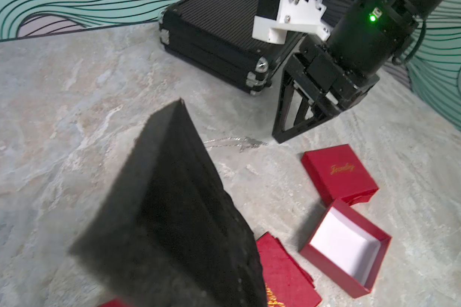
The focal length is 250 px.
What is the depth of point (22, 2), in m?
0.414
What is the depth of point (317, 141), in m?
0.428
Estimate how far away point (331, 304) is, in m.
0.288
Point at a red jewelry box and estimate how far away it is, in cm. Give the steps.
Pixel: (341, 177)
Edges: (325, 149), (356, 203)
Size in the image = √((356 − 325)² + (203 − 149)²) = 62 px
Real size ≈ 8.9 cm
Distance = focal length × real size ÷ size in the image = 250 × 8.9 ÷ 62 = 35.9 cm
